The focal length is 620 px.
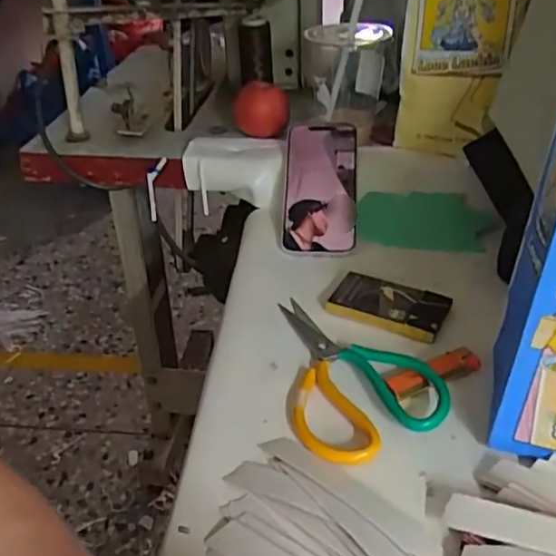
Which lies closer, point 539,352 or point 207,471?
point 539,352

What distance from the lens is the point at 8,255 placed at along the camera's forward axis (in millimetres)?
2080

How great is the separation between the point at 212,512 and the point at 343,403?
12.9 cm

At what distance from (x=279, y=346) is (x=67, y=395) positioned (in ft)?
3.595

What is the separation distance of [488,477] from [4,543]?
0.293 m

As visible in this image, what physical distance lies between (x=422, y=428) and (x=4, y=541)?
27.7 centimetres

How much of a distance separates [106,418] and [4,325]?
1.654 feet

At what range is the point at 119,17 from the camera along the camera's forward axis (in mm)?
766

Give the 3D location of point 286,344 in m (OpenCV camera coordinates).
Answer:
(0.007, 0.058, 0.532)

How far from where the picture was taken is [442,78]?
2.008 feet

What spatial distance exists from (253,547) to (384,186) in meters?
0.446

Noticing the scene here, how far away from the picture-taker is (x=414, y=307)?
21.43 inches

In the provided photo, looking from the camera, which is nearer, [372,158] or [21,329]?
[372,158]

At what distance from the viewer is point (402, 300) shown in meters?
0.555

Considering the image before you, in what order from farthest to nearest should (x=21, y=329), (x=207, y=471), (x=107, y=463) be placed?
(x=21, y=329) > (x=107, y=463) > (x=207, y=471)

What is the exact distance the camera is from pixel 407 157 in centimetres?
68.9

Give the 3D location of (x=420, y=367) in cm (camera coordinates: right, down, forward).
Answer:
(11.0, 7.0, 47.8)

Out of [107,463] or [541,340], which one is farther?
[107,463]

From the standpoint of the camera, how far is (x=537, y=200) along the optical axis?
415mm

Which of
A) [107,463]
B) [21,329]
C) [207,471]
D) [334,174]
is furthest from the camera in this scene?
[21,329]

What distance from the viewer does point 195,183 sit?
74.2 centimetres

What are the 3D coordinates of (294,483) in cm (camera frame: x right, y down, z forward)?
(1.1, 13.9, 41.1)

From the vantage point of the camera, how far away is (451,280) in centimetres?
60.0
